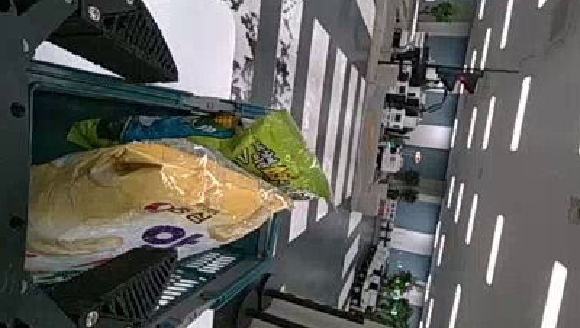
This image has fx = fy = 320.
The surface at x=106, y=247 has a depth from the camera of 207 mm.
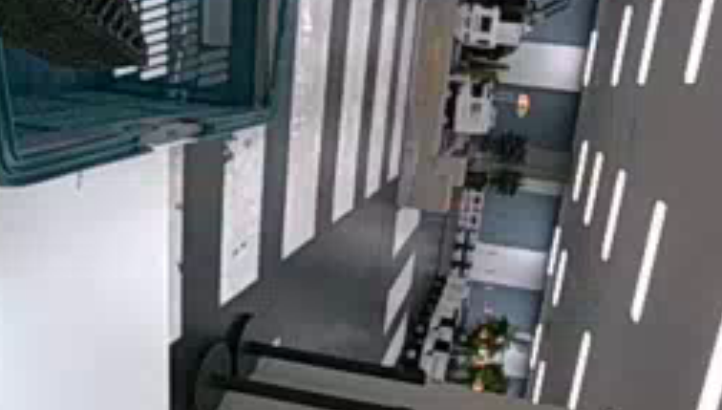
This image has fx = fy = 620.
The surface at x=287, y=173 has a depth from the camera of 3275 mm.
